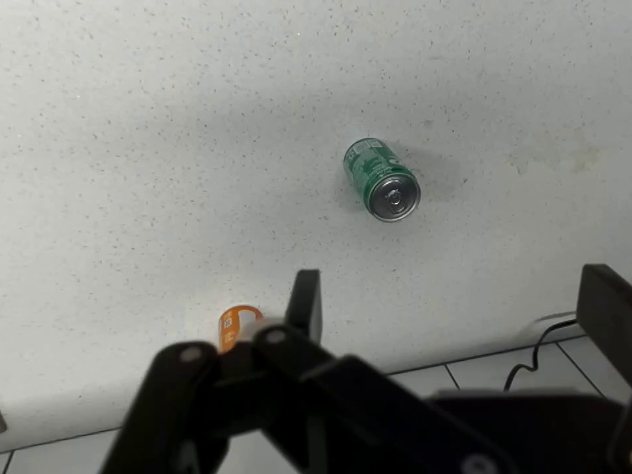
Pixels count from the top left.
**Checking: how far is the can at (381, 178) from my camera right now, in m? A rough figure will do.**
about 0.46 m

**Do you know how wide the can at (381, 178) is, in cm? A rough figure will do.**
about 5 cm

